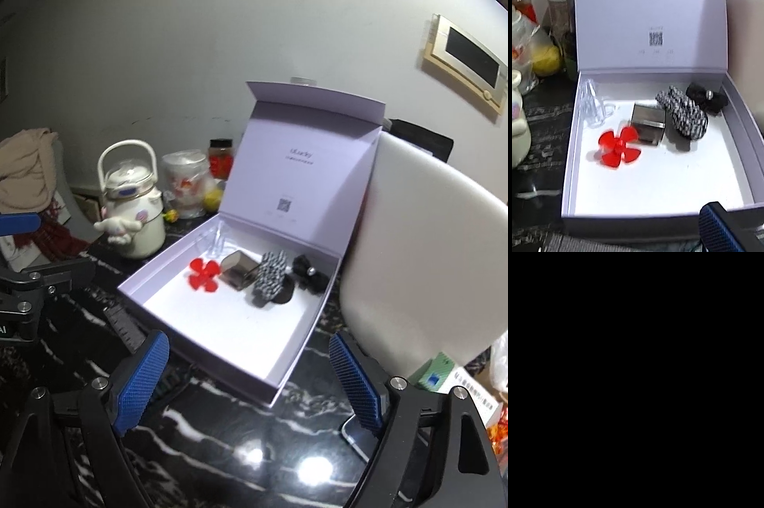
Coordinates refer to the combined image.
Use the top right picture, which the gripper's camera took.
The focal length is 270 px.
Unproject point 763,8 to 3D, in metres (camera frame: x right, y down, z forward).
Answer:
(0.175, -0.151, 0.311)

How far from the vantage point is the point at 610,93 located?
407 mm

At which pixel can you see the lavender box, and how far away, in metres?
[762, 164], 0.296 metres

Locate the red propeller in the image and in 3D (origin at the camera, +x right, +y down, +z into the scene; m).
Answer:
[617,146], at (-0.025, 0.025, 0.325)

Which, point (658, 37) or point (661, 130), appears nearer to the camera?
point (661, 130)

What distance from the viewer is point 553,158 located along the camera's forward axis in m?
0.340

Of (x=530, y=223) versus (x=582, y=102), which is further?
(x=582, y=102)

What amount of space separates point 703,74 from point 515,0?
37.6 centimetres

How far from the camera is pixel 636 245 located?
10.41 inches

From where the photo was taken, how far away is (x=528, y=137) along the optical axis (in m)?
0.326

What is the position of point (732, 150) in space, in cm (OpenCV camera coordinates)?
(13.2, 3.4, 36.0)

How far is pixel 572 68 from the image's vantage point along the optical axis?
43.2cm

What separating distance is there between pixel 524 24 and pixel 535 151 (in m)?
0.197

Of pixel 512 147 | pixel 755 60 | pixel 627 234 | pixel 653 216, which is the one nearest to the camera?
pixel 653 216

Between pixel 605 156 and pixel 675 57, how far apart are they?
0.573ft

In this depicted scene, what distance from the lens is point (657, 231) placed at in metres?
0.256

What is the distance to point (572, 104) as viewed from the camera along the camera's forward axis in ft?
1.364

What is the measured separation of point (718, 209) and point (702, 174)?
0.232 metres

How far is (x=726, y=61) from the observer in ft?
1.285
